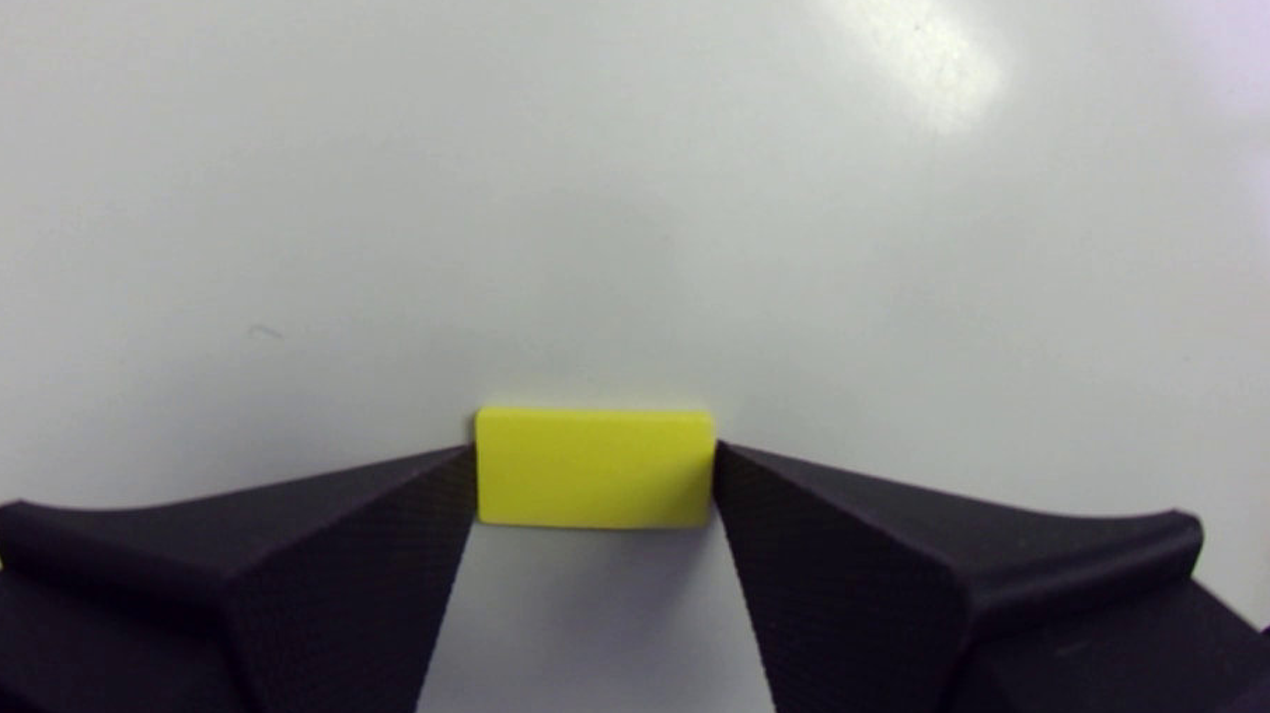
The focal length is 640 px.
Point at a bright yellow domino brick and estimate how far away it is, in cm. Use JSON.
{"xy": [581, 469], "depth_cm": 11.5}
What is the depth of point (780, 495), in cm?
9.1
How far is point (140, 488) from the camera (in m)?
0.12
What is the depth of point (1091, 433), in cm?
11.0
